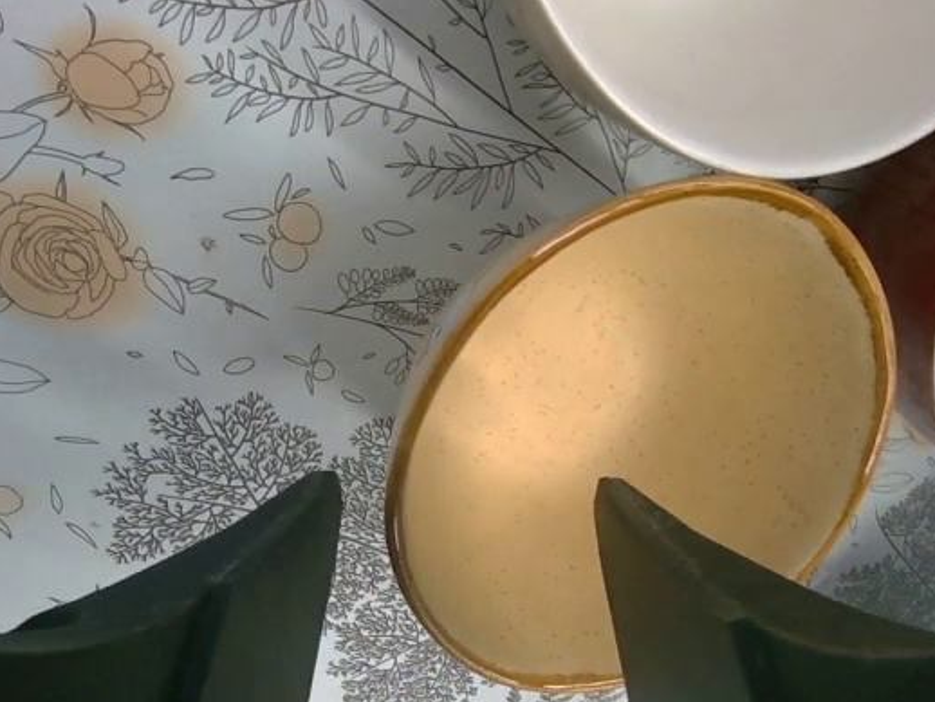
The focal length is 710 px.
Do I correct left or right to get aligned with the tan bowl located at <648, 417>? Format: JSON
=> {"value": "right"}
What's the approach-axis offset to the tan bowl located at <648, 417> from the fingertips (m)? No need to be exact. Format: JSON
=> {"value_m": 0.04}
